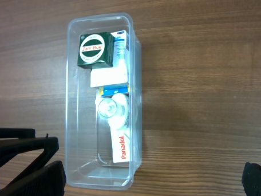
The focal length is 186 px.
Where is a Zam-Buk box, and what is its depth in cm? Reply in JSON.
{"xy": [94, 50], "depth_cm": 34.3}
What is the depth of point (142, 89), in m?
0.426
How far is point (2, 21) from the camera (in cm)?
51.3
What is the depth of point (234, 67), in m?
0.393
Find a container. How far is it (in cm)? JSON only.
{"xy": [86, 131], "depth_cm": 44.4}
